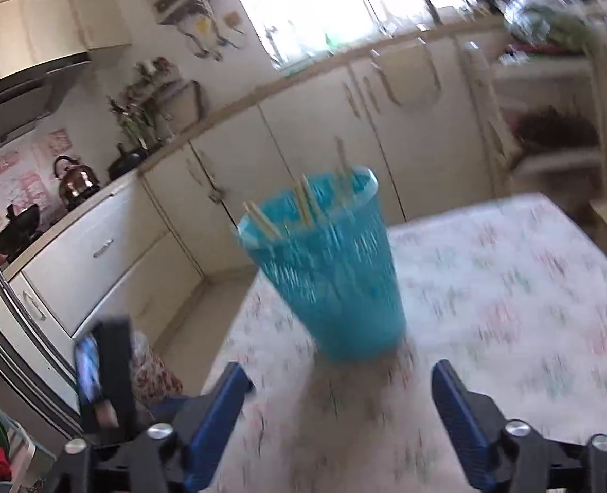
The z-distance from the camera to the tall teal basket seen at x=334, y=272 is 0.254 meters.
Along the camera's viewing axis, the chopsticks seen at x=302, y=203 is 0.340 meters out.
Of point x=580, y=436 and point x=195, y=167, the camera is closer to point x=580, y=436.
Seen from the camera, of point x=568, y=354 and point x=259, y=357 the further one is point x=259, y=357.
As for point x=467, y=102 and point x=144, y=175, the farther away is point x=144, y=175.
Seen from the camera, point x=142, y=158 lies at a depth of 1.572 meters.
